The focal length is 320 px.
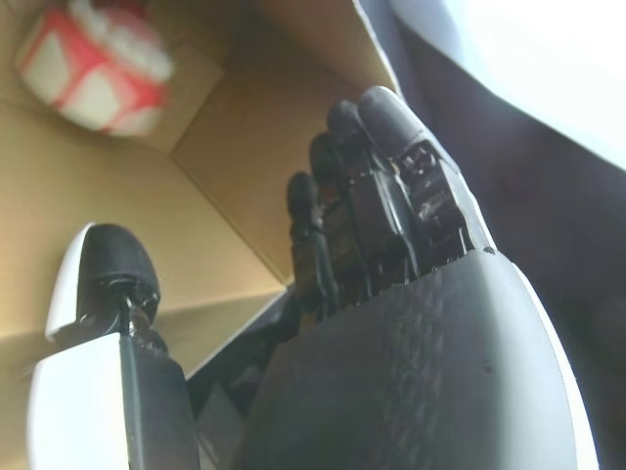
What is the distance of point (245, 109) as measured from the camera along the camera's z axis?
259 mm

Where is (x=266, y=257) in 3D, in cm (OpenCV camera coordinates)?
(-5.1, 0.5, 23.9)

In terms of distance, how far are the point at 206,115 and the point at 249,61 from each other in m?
0.06

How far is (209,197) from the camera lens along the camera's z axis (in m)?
0.26

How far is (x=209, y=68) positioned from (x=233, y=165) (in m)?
0.08

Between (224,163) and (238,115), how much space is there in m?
0.04

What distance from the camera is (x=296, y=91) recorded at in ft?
0.79

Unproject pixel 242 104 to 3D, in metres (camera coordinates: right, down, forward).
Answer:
(-0.075, -0.118, 0.260)

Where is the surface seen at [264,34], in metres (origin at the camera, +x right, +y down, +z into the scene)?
(-0.055, -0.170, 0.254)

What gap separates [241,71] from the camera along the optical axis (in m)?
0.26

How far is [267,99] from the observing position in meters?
0.25

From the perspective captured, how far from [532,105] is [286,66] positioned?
23.5 centimetres

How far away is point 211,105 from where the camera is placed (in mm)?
273

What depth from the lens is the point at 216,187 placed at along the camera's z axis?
0.26 meters

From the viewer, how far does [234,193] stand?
0.838ft

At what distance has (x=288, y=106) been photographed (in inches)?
9.55

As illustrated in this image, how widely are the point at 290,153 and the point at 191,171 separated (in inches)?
3.78
